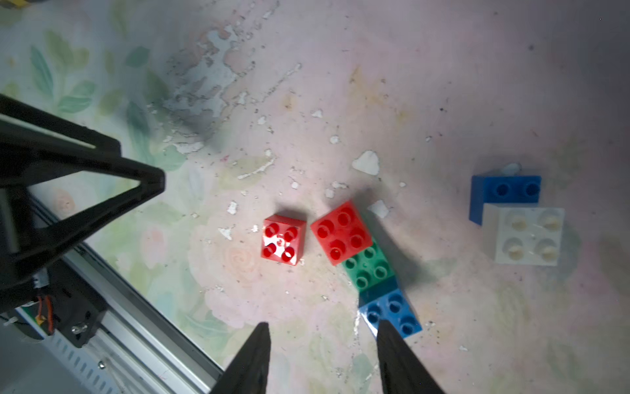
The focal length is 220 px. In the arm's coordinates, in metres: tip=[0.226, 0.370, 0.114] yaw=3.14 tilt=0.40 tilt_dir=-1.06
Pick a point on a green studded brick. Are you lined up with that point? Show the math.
Green studded brick: at (368, 268)
Where the gripper would land: (337, 265)
Error right in the picture ~ 0.022 m
Error up in the picture ~ -0.004 m
Picture right, in the arm's axes = (cos(yaw), sin(yaw)) = (cos(3.14), sin(3.14)) = (-1.000, 0.002)
Picture up, in the arm's axes = (-sin(yaw), cos(yaw)) = (-0.002, -1.000)
Move = error right * picture right + error up * picture up = 0.022 * (-1.000, 0.002) + (-0.004) * (-0.002, -1.000) = (-0.022, 0.004) m
Target = tip + move = (0.226, 0.370) + (-0.022, 0.004) = (0.204, 0.374) m
Distance to move = sqrt((-0.022)**2 + 0.004**2) = 0.022 m
Lined up (within 0.02 m)? 0.022 >= 0.02, so no
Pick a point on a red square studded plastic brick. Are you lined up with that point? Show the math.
Red square studded plastic brick: at (342, 234)
Where the gripper would land: (337, 265)
Error right in the picture ~ 0.003 m
Error up in the picture ~ 0.022 m
Picture right, in the arm's axes = (cos(yaw), sin(yaw)) = (cos(3.14), sin(3.14)) = (-1.000, 0.002)
Picture up, in the arm's axes = (-sin(yaw), cos(yaw)) = (-0.002, -1.000)
Move = error right * picture right + error up * picture up = 0.003 * (-1.000, 0.002) + 0.022 * (-0.002, -1.000) = (-0.003, -0.022) m
Target = tip + move = (0.226, 0.370) + (-0.003, -0.022) = (0.223, 0.348) m
Distance to move = sqrt((-0.003)**2 + (-0.022)**2) = 0.022 m
Lined up (within 0.02 m)? 0.022 >= 0.02, so no
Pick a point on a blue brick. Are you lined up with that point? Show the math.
Blue brick: at (491, 189)
Where the gripper would land: (337, 265)
Error right in the picture ~ 0.098 m
Error up in the picture ~ 0.053 m
Picture right, in the arm's axes = (cos(yaw), sin(yaw)) = (cos(3.14), sin(3.14)) = (-1.000, 0.002)
Picture up, in the arm's axes = (-sin(yaw), cos(yaw)) = (-0.002, -1.000)
Move = error right * picture right + error up * picture up = 0.098 * (-1.000, 0.002) + 0.053 * (-0.002, -1.000) = (-0.098, -0.053) m
Target = tip + move = (0.226, 0.370) + (-0.098, -0.053) = (0.128, 0.317) m
Distance to move = sqrt((-0.098)**2 + (-0.053)**2) = 0.111 m
Lined up (within 0.02 m)? 0.111 >= 0.02, so no
